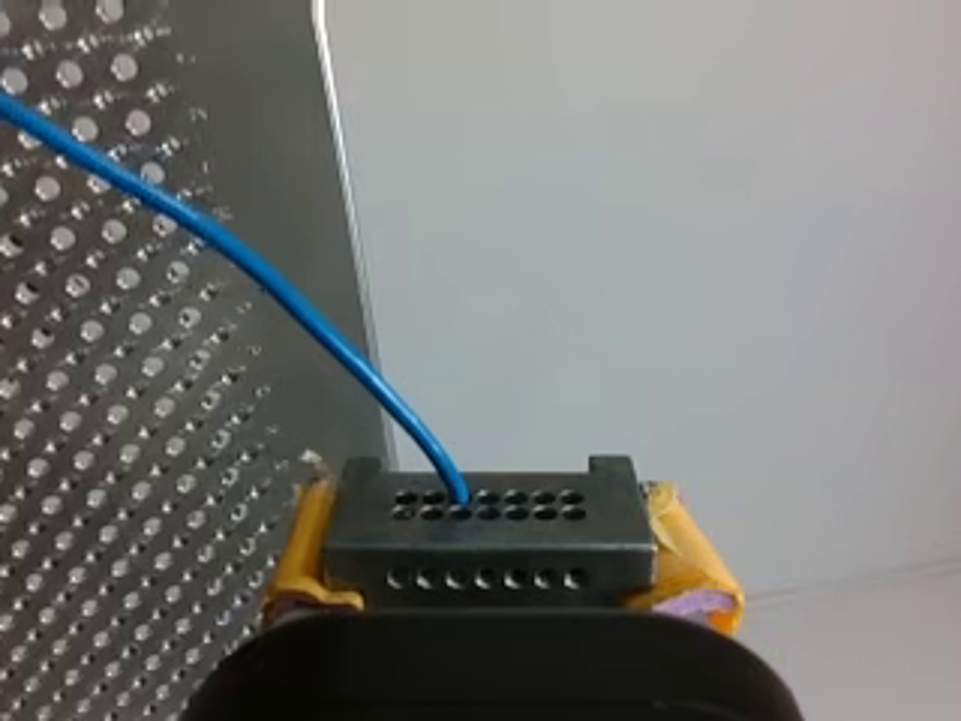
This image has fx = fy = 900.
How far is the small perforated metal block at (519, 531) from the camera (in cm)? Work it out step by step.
Real size ≈ 4.0 cm
Edges: (328, 531), (650, 531)
Size in pixels = 650 - 328 = 322 px
Depth = focal length × real size / size in pixels = 900 × 4.0 / 322 = 11.2 cm
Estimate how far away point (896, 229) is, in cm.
114.0
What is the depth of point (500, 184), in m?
0.96
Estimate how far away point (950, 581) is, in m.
1.37
